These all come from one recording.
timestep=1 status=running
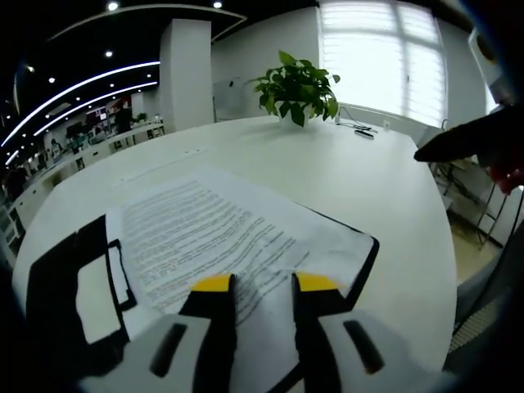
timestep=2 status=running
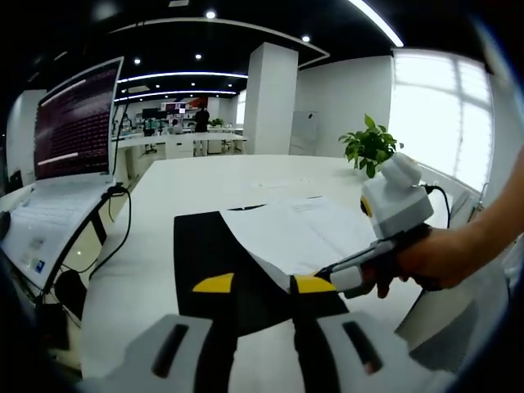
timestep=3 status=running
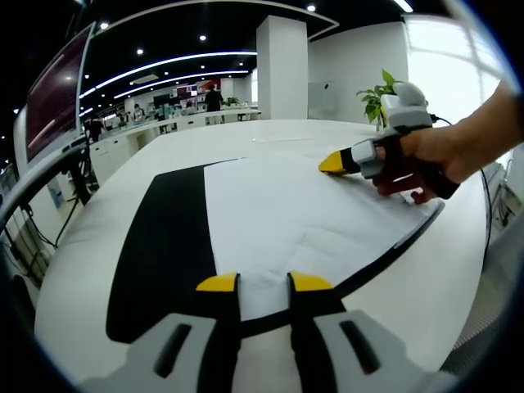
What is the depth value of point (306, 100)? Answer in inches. 106.2
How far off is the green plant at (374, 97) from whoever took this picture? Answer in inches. 26.0
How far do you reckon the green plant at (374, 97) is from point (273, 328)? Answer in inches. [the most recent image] 40.1
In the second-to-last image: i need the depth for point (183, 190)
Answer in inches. 21.7
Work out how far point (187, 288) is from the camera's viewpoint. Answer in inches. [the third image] 4.4
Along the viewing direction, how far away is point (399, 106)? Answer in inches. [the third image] 5.4
